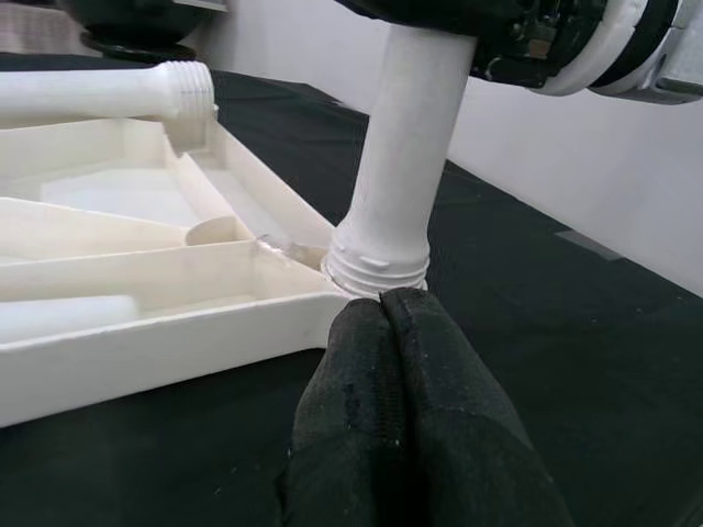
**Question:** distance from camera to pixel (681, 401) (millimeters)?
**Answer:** ~268 millimeters

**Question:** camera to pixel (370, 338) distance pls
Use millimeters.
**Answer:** ~74 millimeters

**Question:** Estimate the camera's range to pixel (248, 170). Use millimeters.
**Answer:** ~359 millimeters

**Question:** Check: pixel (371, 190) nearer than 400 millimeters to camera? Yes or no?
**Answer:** yes

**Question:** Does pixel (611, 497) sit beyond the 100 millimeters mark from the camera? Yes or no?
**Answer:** yes

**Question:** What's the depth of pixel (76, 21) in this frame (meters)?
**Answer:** ~0.856 meters

